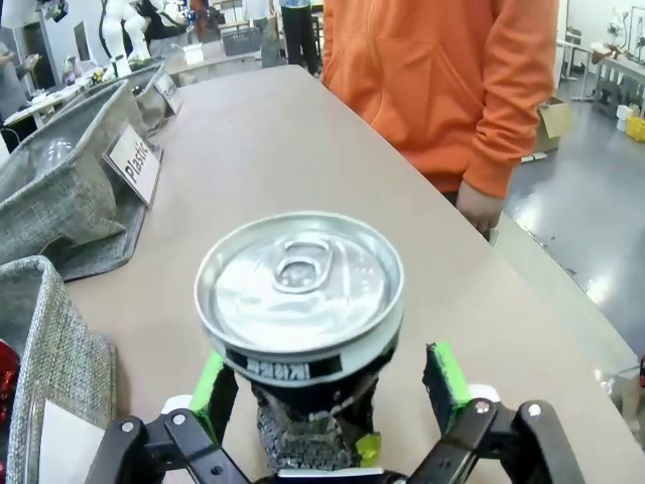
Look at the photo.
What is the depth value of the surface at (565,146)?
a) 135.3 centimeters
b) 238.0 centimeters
b
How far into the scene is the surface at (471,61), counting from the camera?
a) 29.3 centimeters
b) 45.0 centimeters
b
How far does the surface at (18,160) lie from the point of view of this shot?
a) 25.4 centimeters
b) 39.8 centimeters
b
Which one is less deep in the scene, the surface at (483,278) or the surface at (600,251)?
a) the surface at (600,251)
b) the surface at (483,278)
b
